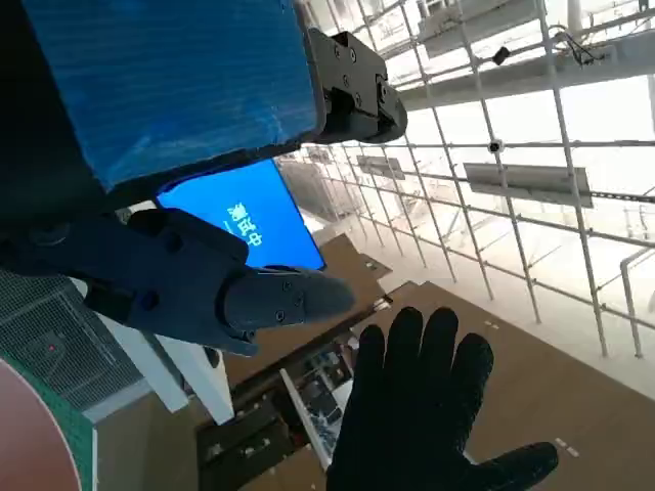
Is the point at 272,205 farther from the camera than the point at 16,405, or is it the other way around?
point at 272,205
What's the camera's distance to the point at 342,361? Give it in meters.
3.12
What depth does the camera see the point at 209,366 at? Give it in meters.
1.14
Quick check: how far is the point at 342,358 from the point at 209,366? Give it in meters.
2.11
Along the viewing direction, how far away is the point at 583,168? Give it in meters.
2.61
